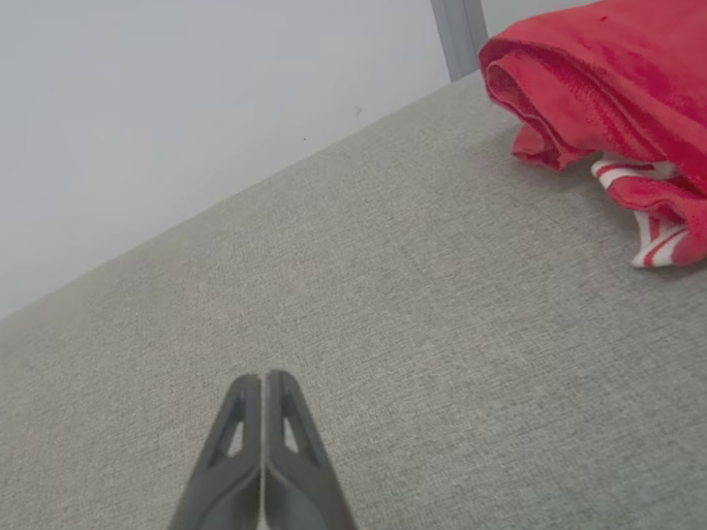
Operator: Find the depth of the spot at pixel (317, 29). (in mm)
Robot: The depth is 536 mm.
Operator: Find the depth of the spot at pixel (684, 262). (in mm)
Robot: The depth is 190 mm.
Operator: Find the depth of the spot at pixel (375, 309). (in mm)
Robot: The depth is 230 mm.
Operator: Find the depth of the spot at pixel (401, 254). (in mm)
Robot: The depth is 254 mm.
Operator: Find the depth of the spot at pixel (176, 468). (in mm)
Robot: The depth is 196 mm.
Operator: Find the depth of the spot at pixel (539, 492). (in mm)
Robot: The depth is 155 mm.
